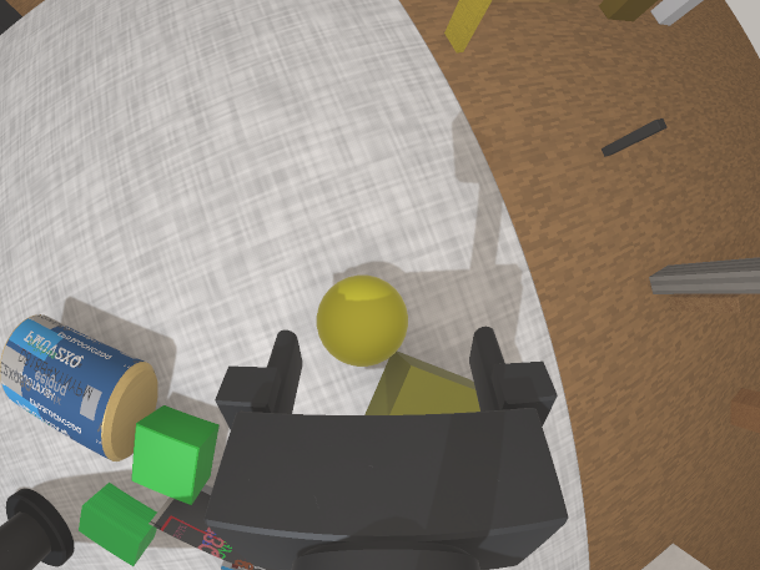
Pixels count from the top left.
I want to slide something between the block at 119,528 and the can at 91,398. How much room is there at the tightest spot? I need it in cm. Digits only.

6.1

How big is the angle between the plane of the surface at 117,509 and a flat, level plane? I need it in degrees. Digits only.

90

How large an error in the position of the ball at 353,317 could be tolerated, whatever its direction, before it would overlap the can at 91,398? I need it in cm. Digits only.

11.9

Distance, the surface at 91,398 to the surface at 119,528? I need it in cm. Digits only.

12.2

